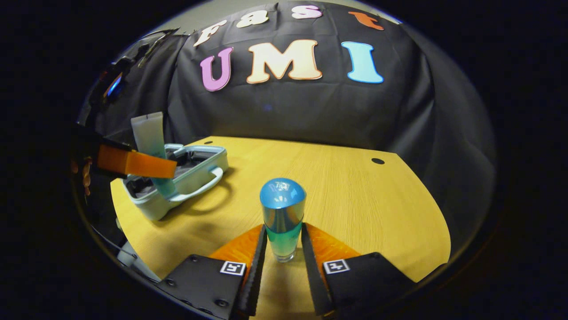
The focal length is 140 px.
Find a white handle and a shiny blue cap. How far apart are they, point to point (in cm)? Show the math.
White handle: at (218, 171), depth ≈ 34.7 cm
Shiny blue cap: at (282, 194), depth ≈ 9.8 cm
Offset across the image ≈ 17.3 cm
Depth offset = 34.7 - 9.8 = 24.9 cm
Total distance = √(offset across the image² + depth offset²) = √(17.3² + 24.9²) = 30.3 cm
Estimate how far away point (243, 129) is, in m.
0.757
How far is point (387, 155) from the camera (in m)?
0.553
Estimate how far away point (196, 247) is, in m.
0.176
